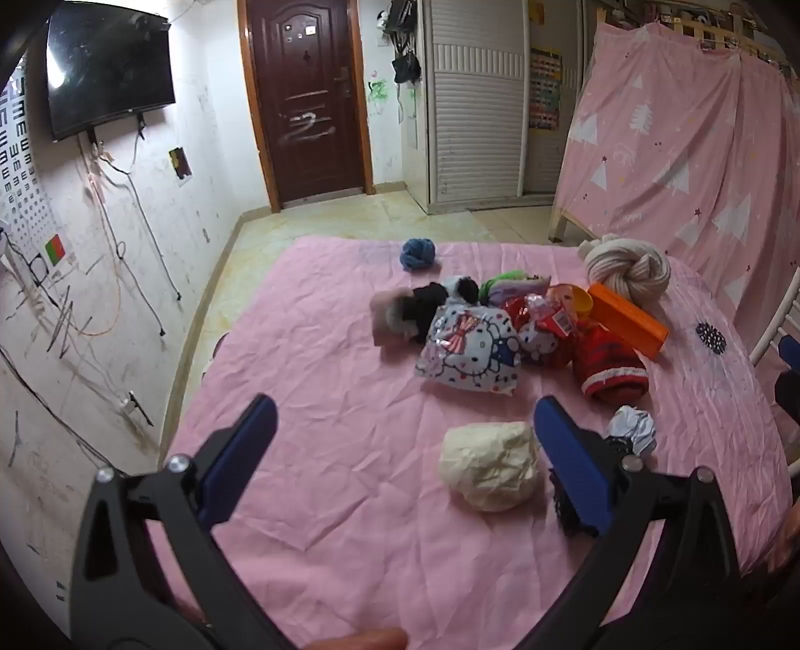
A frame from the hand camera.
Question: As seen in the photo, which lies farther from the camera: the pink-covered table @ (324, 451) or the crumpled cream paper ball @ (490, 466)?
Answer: The pink-covered table

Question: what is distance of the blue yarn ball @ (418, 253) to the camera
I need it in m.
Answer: 0.305 m

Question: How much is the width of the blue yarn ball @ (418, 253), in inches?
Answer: 1.5 in

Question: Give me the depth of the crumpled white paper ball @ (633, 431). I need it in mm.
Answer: 145 mm

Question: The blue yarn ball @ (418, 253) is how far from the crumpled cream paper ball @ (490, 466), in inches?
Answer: 8.6 in

